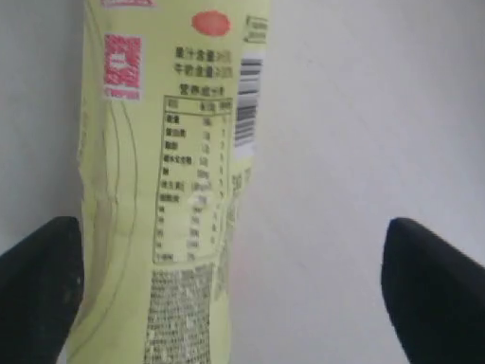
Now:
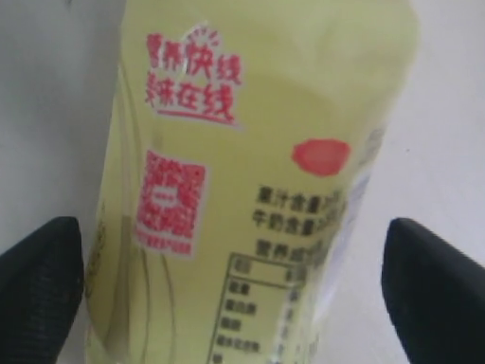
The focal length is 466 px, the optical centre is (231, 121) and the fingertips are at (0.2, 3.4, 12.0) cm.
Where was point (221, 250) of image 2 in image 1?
[158, 93]
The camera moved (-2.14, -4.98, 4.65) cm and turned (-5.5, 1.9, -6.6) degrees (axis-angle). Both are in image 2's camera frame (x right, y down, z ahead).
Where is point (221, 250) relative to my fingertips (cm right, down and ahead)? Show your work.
Same point in image 1: (158, 93)
Lens distortion: small
Without the rotation = (158, 93) rotated by (5.5, -1.9, 6.6) degrees = (148, 38)
Disparity in y = 38 - 250 = -212 px
Pixels from centre = 38 - 121 = -83 px
Depth = (focal length * move down - pixels from centre * move ahead) / disparity = (466 * (-4.98) - (-83) * 4.65) / (-212) = (-2320.68 - (-385.95)) / (-212) = -1934.73 / (-212) = 9.1 cm
Right of the camera = (x - centre x) * depth / focal length = (221 - 231) * 9.1 / 466 = -0.2 cm
Down from the camera = (y - centre y) * depth / focal length = (250 - 121) * 9.1 / 466 = 2.5 cm
From the fingertips = (right, down, depth) - fingertips = (-0.2, 2.5, 9.1) - (0.2, 3.4, 12.0) = (-0.4, -0.9, -2.9) cm
Between the fingers? no
